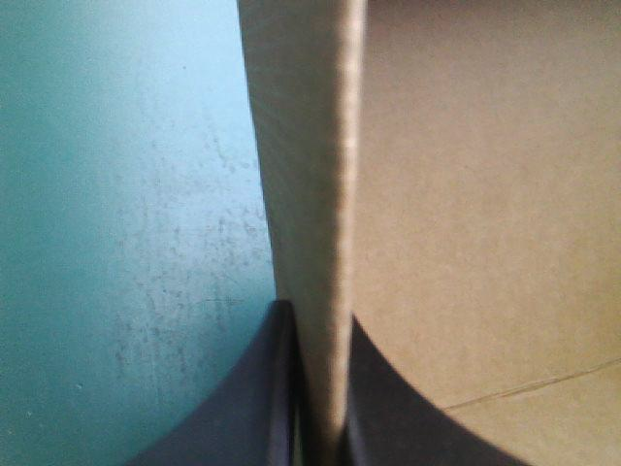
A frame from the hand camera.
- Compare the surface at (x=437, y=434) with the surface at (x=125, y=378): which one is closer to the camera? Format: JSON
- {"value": "surface at (x=437, y=434)"}
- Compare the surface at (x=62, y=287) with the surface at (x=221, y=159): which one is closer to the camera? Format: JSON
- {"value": "surface at (x=62, y=287)"}
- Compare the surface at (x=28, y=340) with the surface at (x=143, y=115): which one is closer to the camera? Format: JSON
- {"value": "surface at (x=28, y=340)"}
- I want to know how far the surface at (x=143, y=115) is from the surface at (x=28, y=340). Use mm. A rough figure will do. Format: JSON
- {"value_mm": 175}
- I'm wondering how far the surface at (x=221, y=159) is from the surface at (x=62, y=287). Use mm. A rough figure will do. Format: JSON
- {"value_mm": 141}
